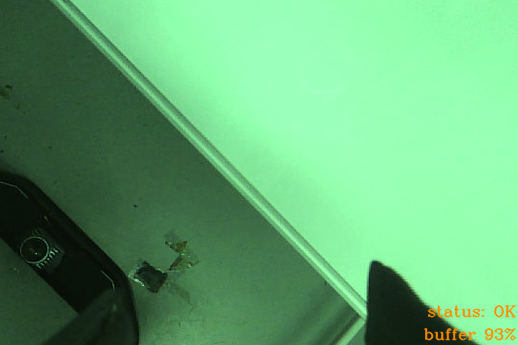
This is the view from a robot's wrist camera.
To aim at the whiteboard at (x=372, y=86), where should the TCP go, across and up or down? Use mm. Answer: 84 millimetres to the right; 23 millimetres up.
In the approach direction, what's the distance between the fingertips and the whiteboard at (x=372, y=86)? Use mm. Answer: Approx. 234 millimetres.
